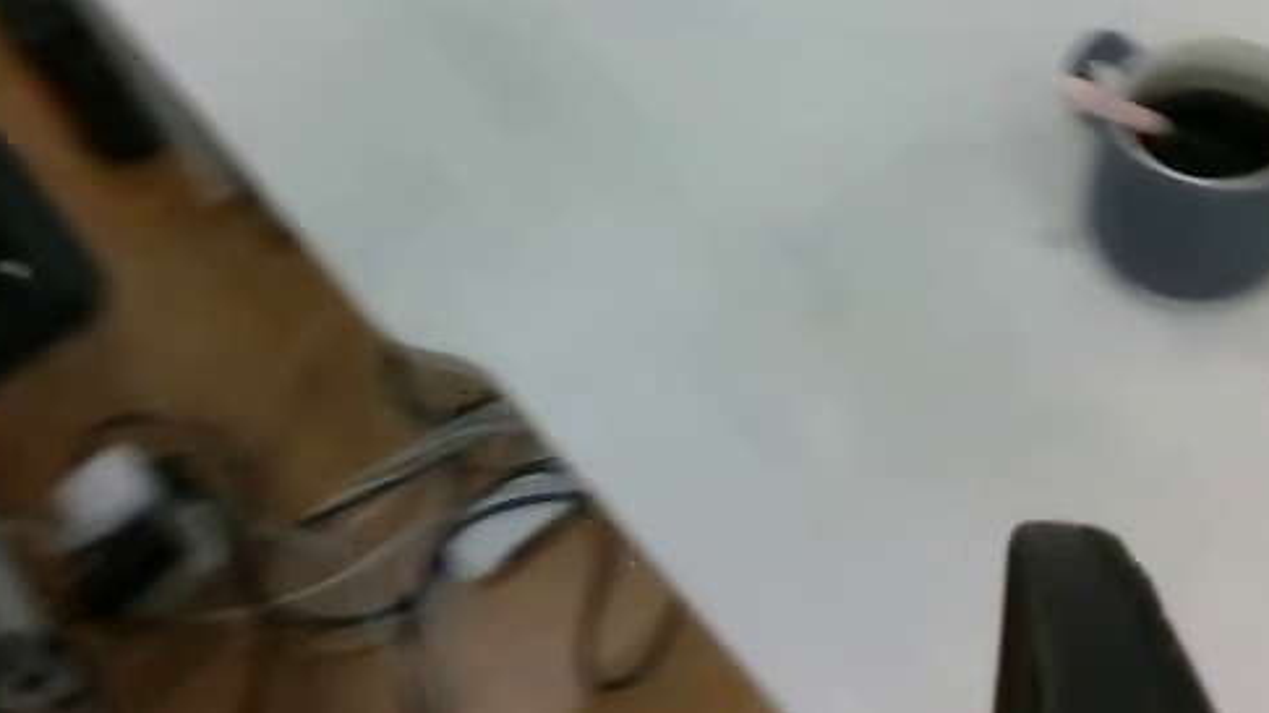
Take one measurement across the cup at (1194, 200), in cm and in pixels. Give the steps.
Real span ~ 10.6 cm
Edges: (1194, 43), (1194, 299)
Span in pixels = 299 - 43 = 256 px
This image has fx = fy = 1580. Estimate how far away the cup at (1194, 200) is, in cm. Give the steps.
Distance = focal length * real span / span in pixels = 1580 * 10.6 / 256 = 65.4 cm
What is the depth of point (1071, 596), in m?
0.11
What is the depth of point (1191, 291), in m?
0.66
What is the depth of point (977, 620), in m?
0.60
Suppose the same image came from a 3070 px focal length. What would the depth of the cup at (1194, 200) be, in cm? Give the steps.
Distance = focal length * real span / span in pixels = 3070 * 10.6 / 256 = 127.1 cm
